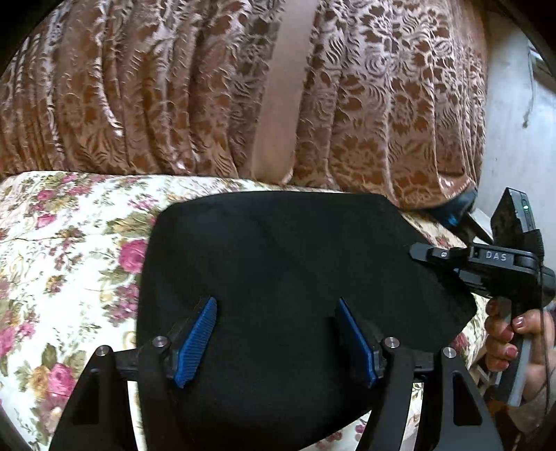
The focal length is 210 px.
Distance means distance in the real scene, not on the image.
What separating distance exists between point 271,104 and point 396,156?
1.441 feet

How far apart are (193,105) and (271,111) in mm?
192

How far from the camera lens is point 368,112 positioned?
19.82 inches

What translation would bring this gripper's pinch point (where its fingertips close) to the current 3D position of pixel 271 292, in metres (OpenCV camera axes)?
(-0.003, -0.001, 0.006)

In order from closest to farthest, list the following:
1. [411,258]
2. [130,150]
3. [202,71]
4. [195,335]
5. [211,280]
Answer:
[195,335], [211,280], [411,258], [202,71], [130,150]

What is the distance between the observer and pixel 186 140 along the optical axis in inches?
17.95

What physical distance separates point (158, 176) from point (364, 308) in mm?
506

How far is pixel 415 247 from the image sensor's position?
0.175 meters

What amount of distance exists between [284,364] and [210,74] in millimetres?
530

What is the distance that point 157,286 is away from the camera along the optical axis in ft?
0.439

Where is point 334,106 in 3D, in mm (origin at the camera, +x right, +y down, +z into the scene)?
(161, -373, 487)

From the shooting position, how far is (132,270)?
20.6 centimetres

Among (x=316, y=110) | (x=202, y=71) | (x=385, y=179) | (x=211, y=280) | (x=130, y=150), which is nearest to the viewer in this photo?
(x=211, y=280)

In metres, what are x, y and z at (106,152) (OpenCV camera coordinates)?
(-0.425, -0.225, 0.374)

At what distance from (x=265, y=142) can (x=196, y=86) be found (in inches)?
9.08

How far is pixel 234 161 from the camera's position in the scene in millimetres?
565

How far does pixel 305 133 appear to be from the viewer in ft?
1.742

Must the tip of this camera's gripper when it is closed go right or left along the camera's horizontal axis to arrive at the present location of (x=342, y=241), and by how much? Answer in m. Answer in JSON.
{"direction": "right", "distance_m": 0.057}

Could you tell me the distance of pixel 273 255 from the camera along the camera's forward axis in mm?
160

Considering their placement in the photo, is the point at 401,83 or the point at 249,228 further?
the point at 401,83

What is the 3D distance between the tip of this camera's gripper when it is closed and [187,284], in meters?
0.061

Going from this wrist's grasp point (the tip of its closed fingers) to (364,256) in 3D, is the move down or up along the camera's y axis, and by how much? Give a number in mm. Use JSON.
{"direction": "up", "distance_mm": 22}

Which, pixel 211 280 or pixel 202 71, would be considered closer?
pixel 211 280

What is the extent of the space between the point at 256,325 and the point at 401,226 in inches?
7.13

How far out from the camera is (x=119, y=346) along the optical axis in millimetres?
129

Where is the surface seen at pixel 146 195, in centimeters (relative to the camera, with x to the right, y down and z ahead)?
(-25.2, -8.9, 35.3)

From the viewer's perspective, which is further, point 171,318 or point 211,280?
point 211,280
